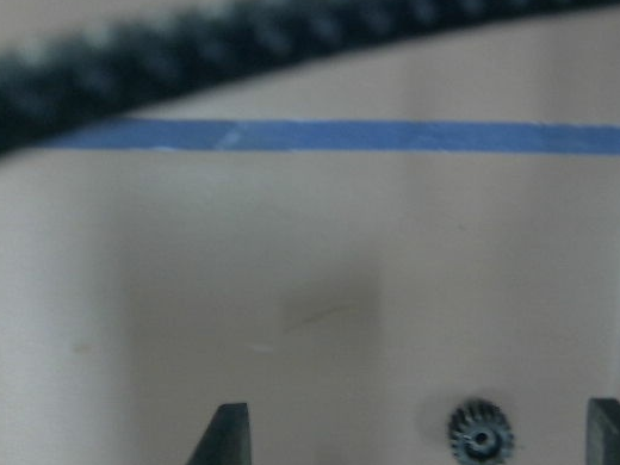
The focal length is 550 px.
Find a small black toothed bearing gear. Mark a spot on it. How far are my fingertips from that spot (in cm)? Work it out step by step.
Where the fingertips would meet: pixel (414, 412), depth ≈ 16.0 cm
Small black toothed bearing gear: pixel (481, 435), depth ≈ 19.4 cm
Forward = object depth − fingertip depth = 19.4 − 16.0 = 3.4 cm
Right of the fingertips ≈ 2.6 cm
Down from the fingertips ≈ 2.0 cm
Straight-line distance = √(forward² + right² + down²) = √(3.4² + 2.6² + 2.0²) = 4.7 cm
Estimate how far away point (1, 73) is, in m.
0.175
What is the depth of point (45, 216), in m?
0.182
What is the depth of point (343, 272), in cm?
18.7
